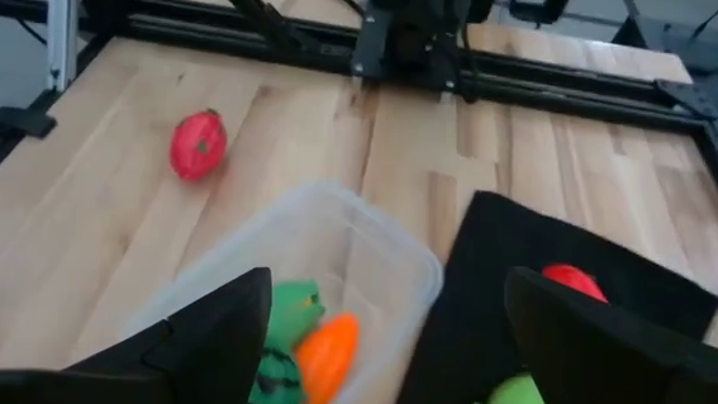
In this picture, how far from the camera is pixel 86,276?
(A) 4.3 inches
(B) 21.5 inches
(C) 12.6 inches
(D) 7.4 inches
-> C
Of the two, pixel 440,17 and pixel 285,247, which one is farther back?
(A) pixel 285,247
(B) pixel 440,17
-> B
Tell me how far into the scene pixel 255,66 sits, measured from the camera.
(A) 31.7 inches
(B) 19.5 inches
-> B
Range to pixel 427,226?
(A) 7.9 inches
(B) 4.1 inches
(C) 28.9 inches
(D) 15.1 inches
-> D
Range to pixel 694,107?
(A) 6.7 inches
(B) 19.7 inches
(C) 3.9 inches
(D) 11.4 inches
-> B
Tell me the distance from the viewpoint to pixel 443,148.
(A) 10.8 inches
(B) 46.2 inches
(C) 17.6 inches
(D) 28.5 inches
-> C
